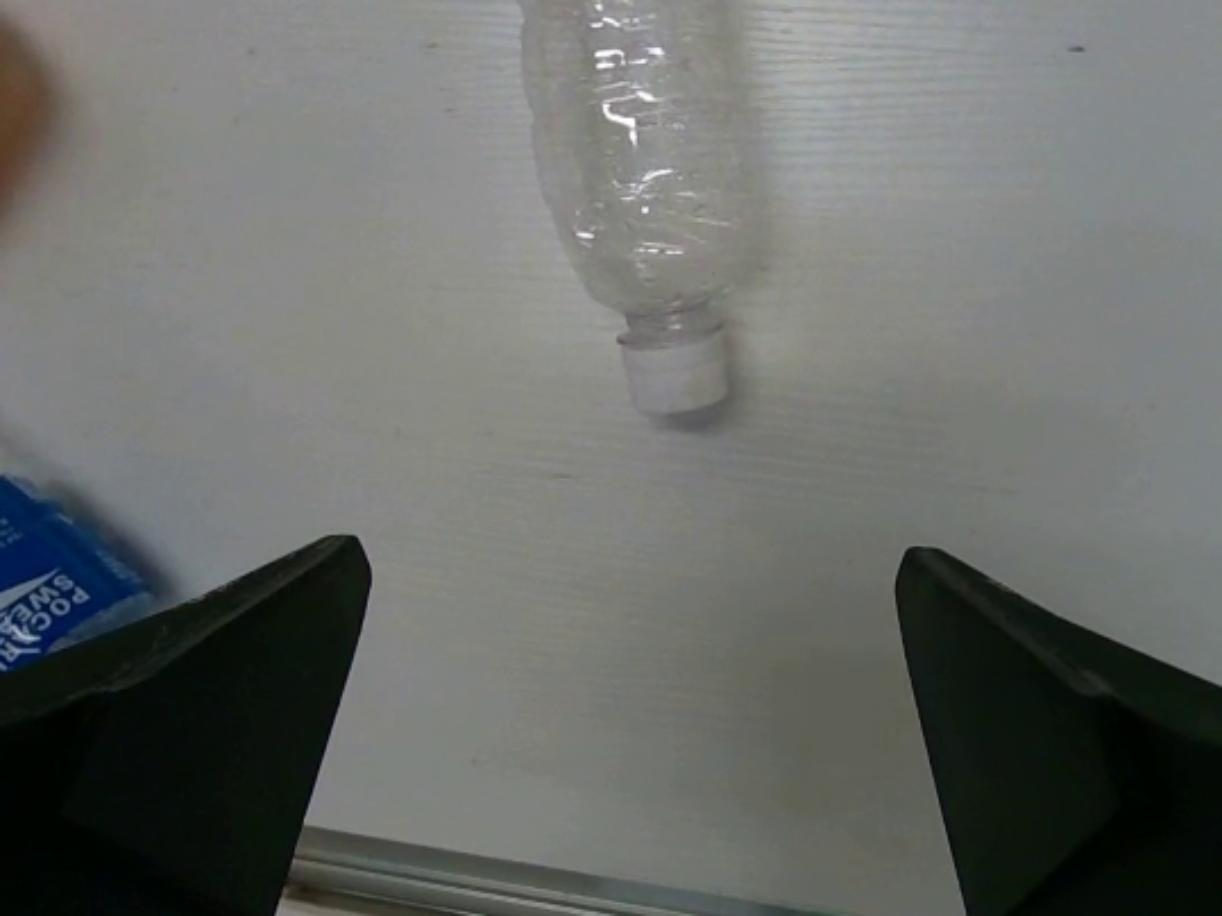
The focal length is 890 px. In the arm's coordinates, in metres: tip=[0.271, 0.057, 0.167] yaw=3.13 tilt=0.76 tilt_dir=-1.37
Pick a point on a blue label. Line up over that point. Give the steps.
Blue label: pixel (35, 583)
Going straight down, the gripper lands at: (739, 449)
Gap right in the image ≈ -0.239 m
Gap up in the image ≈ -0.050 m
Image right, in the arm's axes = (cos(yaw), sin(yaw)) = (cos(3.13), sin(3.13)) = (-1.000, 0.012)
Image up, in the arm's axes = (-sin(yaw), cos(yaw)) = (-0.012, -1.000)
Move = gap right · image right + gap up · image up = -0.239 · (-1.000, 0.012) + (-0.050) · (-0.012, -1.000) = (0.240, 0.047) m
Target = tip + move = (0.271, 0.057) + (0.240, 0.047) = (0.511, 0.104) m
Length of the move = √(0.240² + 0.047²) = 0.245 m
Lined up already (within 0.02 m)? 0.245 ≥ 0.02, so no
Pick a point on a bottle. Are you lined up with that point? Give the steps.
Bottle: pixel (629, 39)
Going straight down, the gripper lands at: (739, 449)
Gap right in the image ≈ -0.039 m
Gap up in the image ≈ 0.132 m
Image right, in the arm's axes = (cos(yaw), sin(yaw)) = (cos(3.13), sin(3.13)) = (-1.000, 0.012)
Image up, in the arm's axes = (-sin(yaw), cos(yaw)) = (-0.012, -1.000)
Move = gap right · image right + gap up · image up = -0.039 · (-1.000, 0.012) + 0.132 · (-0.012, -1.000) = (0.037, -0.132) m
Target = tip + move = (0.271, 0.057) + (0.037, -0.132) = (0.308, -0.075) m
Length of the move = √(0.037² + (-0.132)²) = 0.137 m
Lined up (within 0.02 m)? 0.137 ≥ 0.02, so no
